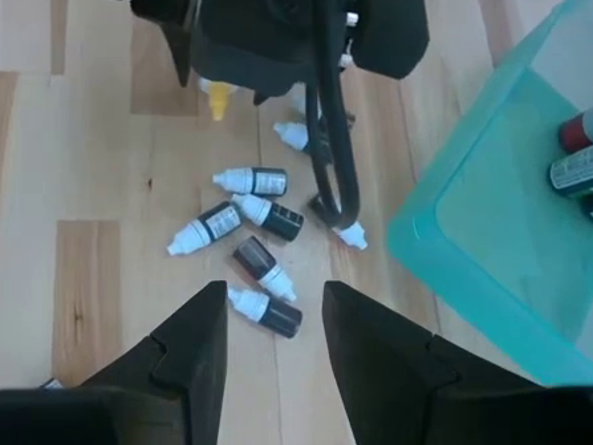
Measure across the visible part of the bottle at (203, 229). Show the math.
True size ≈ 4.9 cm
Edges: (167, 250), (237, 211)
Size in pixels = √((237 - 167)² + (250 - 211)²) = 80 px
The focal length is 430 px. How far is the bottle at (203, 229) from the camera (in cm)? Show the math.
Distance = focal length × true size / size in pixels = 430 × 4.9 / 80 = 26.3 cm
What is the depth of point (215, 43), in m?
0.157
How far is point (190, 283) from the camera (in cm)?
27.1
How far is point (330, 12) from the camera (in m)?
0.159
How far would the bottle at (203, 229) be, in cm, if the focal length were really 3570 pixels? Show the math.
Distance = focal length × true size / size in pixels = 3570 × 4.9 / 80 = 218.7 cm
